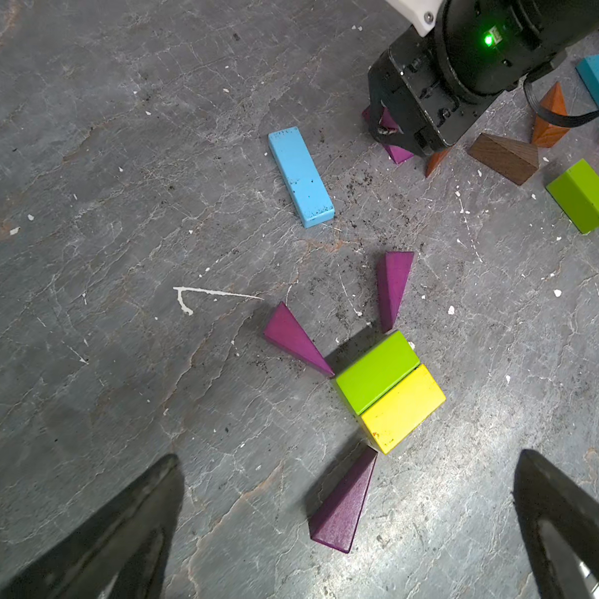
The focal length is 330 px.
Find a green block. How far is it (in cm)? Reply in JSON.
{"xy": [376, 370], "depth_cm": 23.9}
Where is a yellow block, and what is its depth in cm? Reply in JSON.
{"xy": [403, 408], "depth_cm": 23.6}
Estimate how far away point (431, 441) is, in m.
0.262
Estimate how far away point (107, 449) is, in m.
0.225
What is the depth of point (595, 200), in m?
0.319
